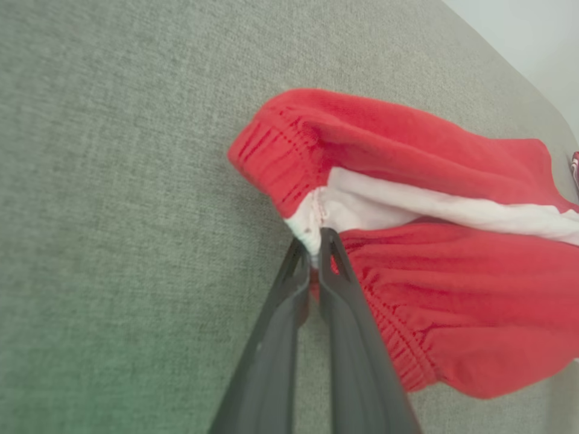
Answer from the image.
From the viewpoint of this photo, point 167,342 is 3.8 in away.
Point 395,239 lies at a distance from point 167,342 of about 3.7 in.
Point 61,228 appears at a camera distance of 3.5 in.
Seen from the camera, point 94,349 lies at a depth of 3.4 in.
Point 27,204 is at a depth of 3.4 in.
